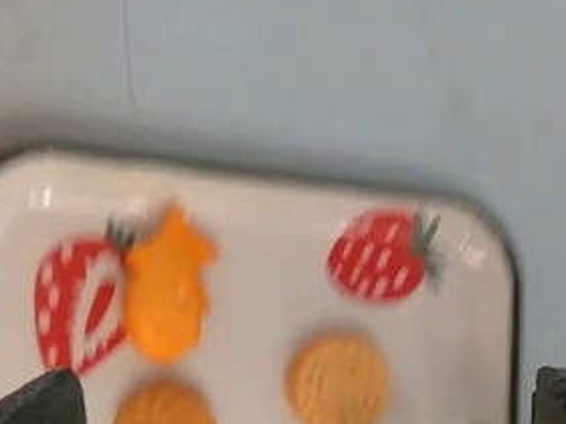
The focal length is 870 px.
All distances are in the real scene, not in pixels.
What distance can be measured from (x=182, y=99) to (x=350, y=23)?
95 millimetres

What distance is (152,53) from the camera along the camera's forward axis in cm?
38.2

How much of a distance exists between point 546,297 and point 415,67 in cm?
13.7

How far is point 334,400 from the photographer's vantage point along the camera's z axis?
383 millimetres

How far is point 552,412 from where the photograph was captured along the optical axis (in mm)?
133

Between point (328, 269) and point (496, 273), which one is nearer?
point (328, 269)

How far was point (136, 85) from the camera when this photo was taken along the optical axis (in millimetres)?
377

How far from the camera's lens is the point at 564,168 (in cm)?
46.4

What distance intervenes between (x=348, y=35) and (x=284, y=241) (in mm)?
107

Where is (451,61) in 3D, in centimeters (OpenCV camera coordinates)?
(8.6, -7.5, 44.3)

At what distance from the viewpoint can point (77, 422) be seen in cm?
14.6

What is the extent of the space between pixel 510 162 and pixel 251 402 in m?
0.19

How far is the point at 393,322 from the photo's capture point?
1.334 ft

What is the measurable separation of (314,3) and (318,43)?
1.9cm

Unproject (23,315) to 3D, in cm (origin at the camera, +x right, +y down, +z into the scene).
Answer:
(-10.1, 4.1, 34.0)

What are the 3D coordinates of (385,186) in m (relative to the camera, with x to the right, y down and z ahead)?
(0.049, -0.011, 0.416)

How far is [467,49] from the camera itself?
1.472 feet

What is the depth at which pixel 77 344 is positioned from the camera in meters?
0.35

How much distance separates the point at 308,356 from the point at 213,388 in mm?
44
